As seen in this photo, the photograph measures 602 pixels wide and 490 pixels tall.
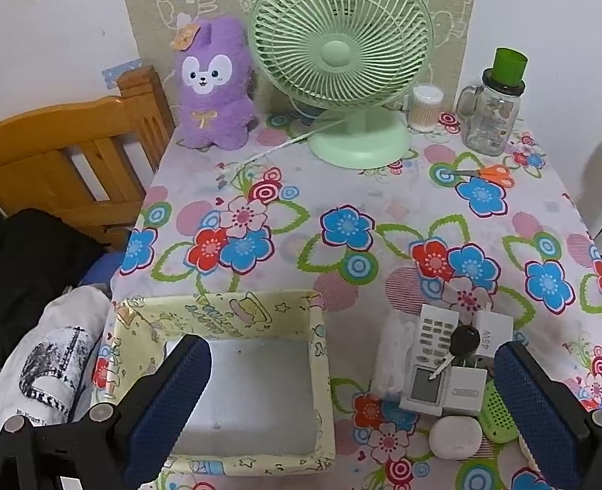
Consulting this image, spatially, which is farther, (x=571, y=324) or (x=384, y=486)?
(x=571, y=324)

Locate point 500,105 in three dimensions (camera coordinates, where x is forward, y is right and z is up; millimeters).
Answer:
(463, 308, 222)

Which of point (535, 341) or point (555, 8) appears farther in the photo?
point (555, 8)

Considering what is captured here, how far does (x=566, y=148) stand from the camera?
2.219ft

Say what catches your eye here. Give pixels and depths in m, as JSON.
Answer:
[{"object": "empty yellow fabric box", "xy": [225, 313], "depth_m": 0.331}]

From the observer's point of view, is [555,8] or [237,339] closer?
[237,339]

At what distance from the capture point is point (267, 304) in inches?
12.56

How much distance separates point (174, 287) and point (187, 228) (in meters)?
0.096

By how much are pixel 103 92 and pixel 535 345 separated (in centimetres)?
85.4

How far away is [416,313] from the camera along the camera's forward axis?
1.280 ft

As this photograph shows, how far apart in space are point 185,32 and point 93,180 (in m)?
0.465

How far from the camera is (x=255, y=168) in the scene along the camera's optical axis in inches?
22.15

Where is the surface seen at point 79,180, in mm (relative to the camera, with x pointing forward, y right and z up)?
(762, -568, 157)

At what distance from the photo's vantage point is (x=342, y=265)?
440 millimetres

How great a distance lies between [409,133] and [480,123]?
12.8cm

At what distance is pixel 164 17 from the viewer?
49.2 centimetres

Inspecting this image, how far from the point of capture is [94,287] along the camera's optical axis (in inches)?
26.12

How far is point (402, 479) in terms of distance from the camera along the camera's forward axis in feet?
0.930
